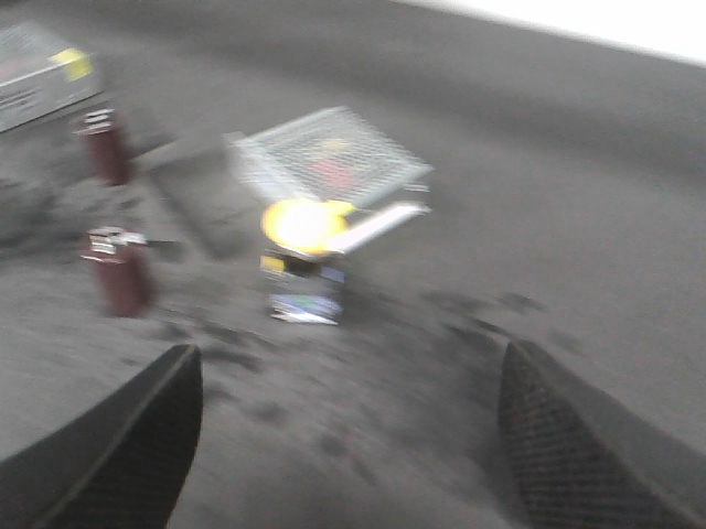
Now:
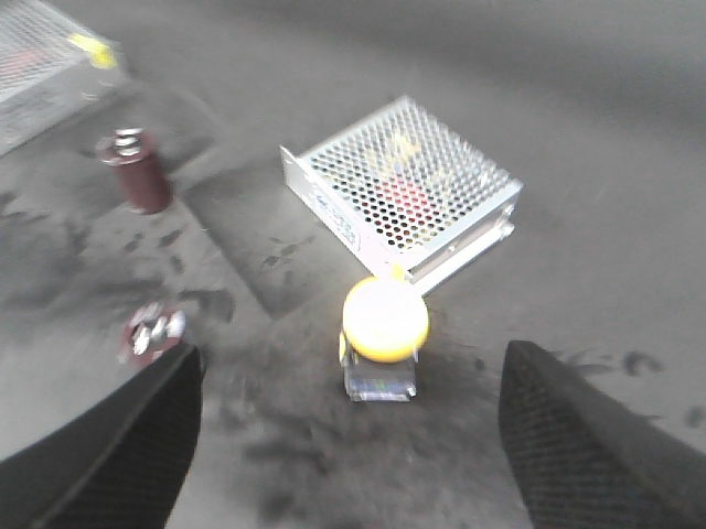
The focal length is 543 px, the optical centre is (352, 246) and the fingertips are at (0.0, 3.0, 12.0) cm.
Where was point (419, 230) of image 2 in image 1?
[344, 193]
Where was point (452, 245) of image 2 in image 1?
[375, 208]
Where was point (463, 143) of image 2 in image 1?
[386, 139]
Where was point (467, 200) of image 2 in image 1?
[387, 175]
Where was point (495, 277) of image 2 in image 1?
[410, 242]
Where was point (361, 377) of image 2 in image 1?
[288, 292]
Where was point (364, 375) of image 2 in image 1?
[290, 290]
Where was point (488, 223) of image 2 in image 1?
[405, 197]
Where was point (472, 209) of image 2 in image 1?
[391, 182]
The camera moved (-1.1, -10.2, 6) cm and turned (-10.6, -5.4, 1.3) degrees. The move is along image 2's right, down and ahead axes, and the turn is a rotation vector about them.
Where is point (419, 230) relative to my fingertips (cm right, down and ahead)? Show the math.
Same point in image 1: (344, 193)
Lens distortion: small
Without the rotation = (344, 193) rotated by (10.6, 5.4, -1.3) degrees = (394, 88)
Parallax in y = 88 - 230 = -142 px
Pixels from centre = 88 - 246 = -158 px
Depth = (focal length * move down - pixels from centre * move ahead) / parallax = (543 * (-10.2) - (-158) * 6) / (-142) = (-5538.6 - (-948)) / (-142) = -4590.6 / (-142) = 32.3 cm
Right of the camera = (x - centre x) * depth / focal length = (419 - 352) * 32.3 / 543 = 4.0 cm
Down from the camera = (y - centre y) * depth / focal length = (230 - 246) * 32.3 / 543 = -1.0 cm
Offset = (right, down, depth) - fingertips = (4.0, -1.0, 32.3) - (0.0, 3.0, 12.0) = (4.0, -4.0, 20.3) cm
Between the fingers? no
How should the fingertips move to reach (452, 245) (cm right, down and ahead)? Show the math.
Same point in image 1: (375, 208)
Lens distortion: small
Without the rotation = (375, 208) rotated by (10.6, 5.4, -1.3) degrees = (426, 103)
Parallax in y = 103 - 245 = -142 px
Pixels from centre = 103 - 246 = -143 px
Depth = (focal length * move down - pixels from centre * move ahead) / parallax = (543 * (-10.2) - (-143) * 6) / (-142) = (-5538.6 - (-858)) / (-142) = -4680.6 / (-142) = 33.0 cm
Right of the camera = (x - centre x) * depth / focal length = (452 - 352) * 33.0 / 543 = 6.1 cm
Down from the camera = (y - centre y) * depth / focal length = (245 - 246) * 33.0 / 543 = -0.1 cm
Offset = (right, down, depth) - fingertips = (6.1, -0.1, 33.0) - (0.0, 3.0, 12.0) = (6.1, -3.1, 21.0) cm
Between the fingers? no
